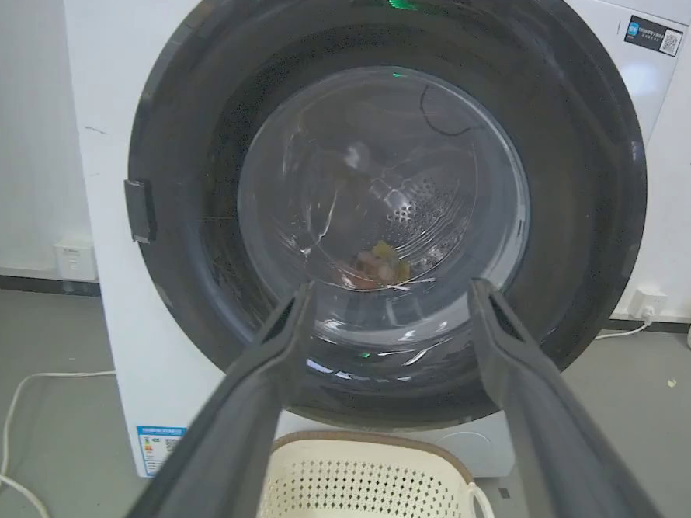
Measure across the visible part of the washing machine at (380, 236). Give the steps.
Physical span: about 58.4 cm
Edge pixels: (93, 236), (640, 236)
Span in pixels = 640 - 93 = 547 px
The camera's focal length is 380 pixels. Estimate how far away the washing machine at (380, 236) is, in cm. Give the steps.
Depth = focal length * physical span / span in pixels = 380 * 58.4 / 547 = 40.6 cm
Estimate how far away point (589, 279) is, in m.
0.424
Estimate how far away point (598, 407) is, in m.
0.934
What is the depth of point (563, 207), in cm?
41.7
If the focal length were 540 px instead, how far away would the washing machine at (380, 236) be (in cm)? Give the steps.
Depth = focal length * physical span / span in pixels = 540 * 58.4 / 547 = 57.7 cm
